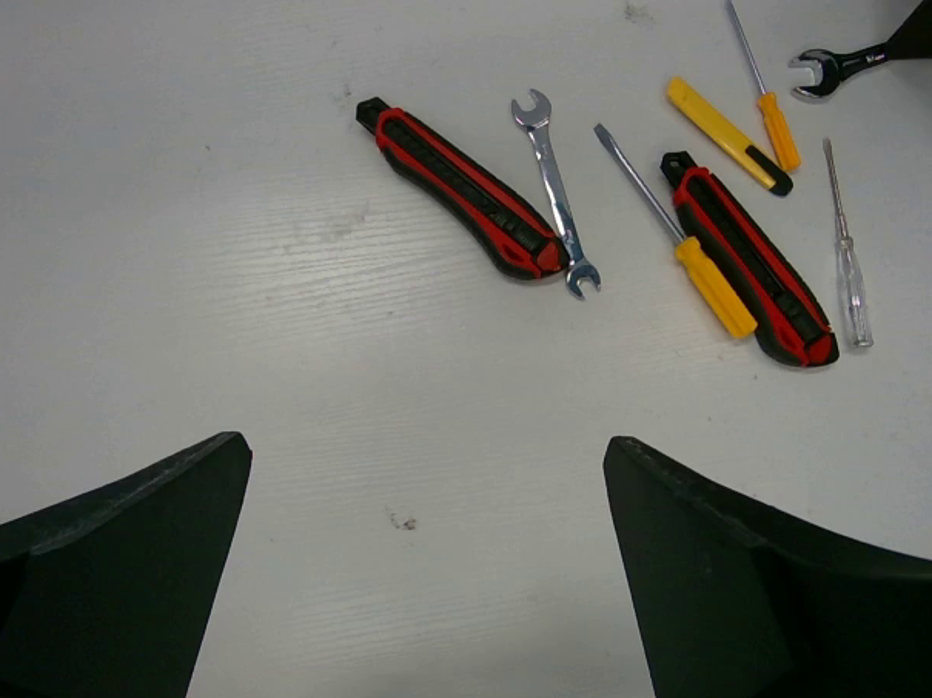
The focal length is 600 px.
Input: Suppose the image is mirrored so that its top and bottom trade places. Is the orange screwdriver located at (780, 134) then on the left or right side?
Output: right
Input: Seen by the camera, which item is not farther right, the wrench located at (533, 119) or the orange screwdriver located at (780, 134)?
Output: the wrench
